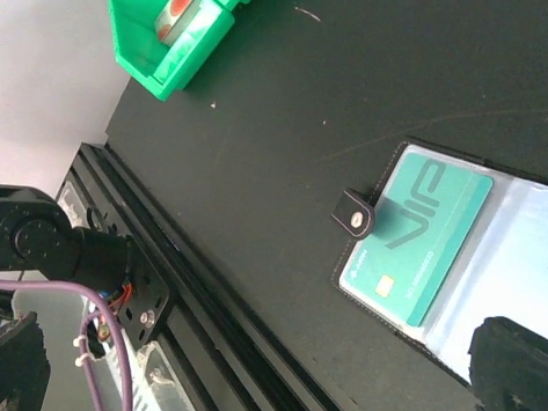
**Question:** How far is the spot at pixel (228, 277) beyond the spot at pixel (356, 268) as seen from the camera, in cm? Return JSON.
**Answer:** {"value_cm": 9.4}

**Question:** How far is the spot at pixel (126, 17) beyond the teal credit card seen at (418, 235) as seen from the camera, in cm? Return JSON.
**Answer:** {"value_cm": 28.6}

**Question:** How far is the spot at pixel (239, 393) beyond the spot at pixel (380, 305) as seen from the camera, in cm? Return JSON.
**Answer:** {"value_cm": 6.6}

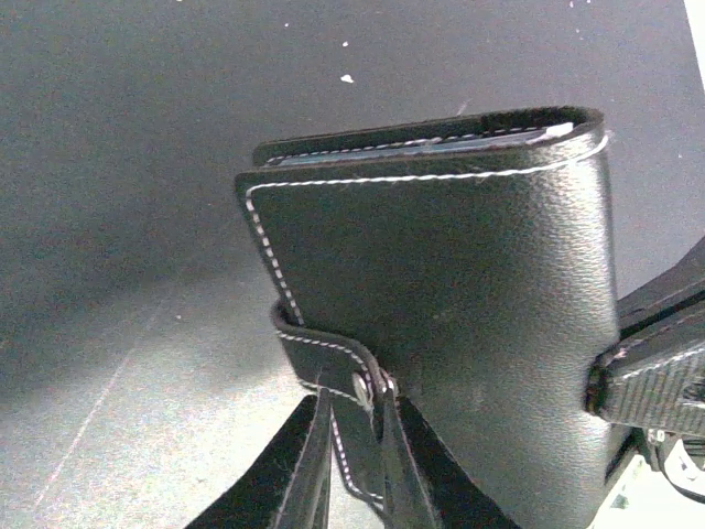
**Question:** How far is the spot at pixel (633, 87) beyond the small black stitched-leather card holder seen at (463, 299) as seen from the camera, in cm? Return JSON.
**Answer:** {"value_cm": 31.7}

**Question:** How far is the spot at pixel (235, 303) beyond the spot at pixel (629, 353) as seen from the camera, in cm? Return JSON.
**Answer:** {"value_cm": 9.3}

